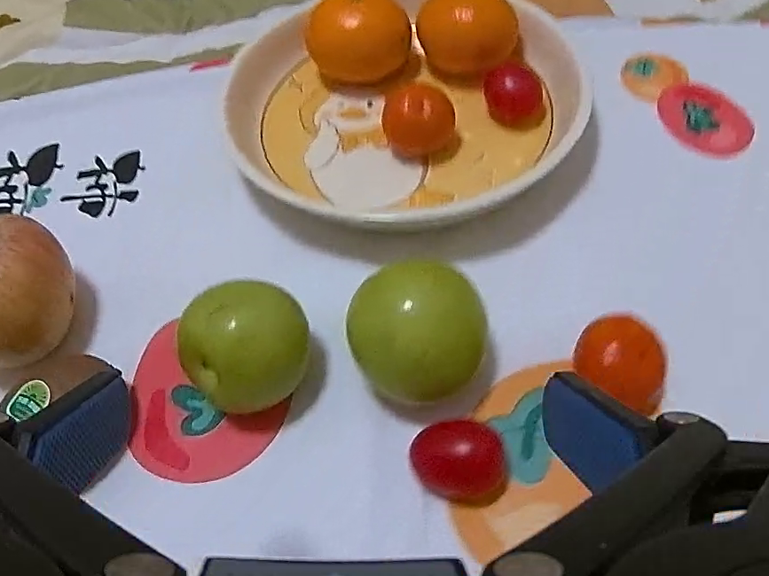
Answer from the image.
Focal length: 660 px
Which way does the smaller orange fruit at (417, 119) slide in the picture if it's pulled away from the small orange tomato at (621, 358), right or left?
left
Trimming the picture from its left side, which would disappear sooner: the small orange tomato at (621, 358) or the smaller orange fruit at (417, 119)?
the smaller orange fruit
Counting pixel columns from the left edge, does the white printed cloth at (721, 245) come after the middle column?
yes
